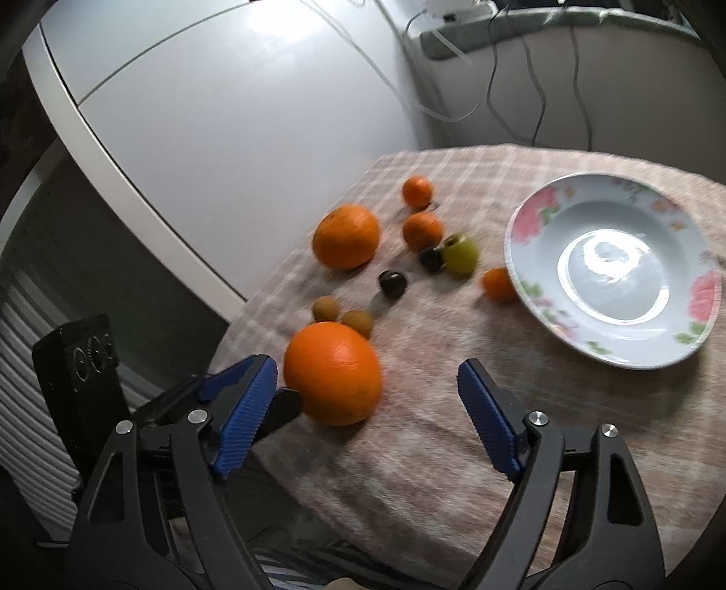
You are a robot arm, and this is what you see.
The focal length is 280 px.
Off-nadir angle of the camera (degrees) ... 50
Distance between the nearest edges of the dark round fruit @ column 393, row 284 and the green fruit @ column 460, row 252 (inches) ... 1.4
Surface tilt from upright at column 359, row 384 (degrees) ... 26
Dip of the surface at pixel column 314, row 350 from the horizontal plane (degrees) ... 13
